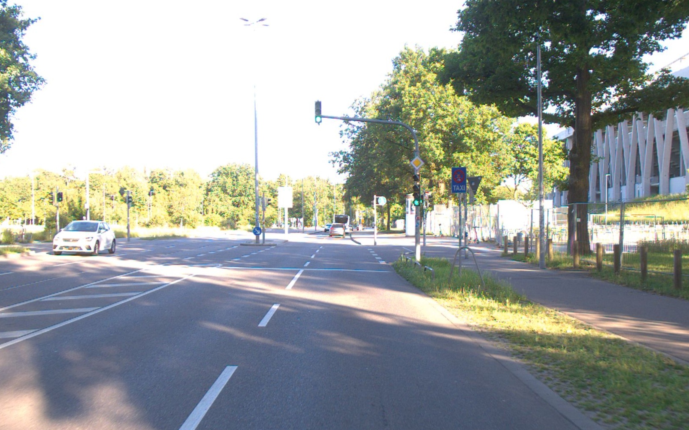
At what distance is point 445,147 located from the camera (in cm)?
7825

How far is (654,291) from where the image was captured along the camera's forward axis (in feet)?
49.1

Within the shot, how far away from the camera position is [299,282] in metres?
18.1

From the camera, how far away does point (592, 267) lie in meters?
21.0

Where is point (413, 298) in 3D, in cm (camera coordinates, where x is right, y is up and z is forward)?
(148, -170, 1485)

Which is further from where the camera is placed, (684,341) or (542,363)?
(684,341)

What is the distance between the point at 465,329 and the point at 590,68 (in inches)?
732

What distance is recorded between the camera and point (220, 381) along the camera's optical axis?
21.9 ft

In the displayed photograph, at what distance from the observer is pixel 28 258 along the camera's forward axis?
25.2 metres

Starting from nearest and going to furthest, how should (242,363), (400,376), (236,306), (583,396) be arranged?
(583,396) < (400,376) < (242,363) < (236,306)

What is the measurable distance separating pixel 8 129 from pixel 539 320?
27301 mm

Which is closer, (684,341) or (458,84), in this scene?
(684,341)

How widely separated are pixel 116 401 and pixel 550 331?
6368 millimetres

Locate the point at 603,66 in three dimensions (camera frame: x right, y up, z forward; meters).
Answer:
(8.91, 4.88, 23.86)

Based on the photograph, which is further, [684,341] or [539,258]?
[539,258]

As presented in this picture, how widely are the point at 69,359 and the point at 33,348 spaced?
919 millimetres

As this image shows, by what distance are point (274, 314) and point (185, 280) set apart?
264 inches

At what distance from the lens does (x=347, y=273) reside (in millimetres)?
21444

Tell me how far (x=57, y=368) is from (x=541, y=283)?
498 inches

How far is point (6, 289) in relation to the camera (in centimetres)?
1465

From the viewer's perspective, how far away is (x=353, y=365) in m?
7.61

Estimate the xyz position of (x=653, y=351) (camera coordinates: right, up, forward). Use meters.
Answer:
(3.66, -1.55, 8.18)

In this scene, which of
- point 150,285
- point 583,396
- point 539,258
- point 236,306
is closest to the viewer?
point 583,396
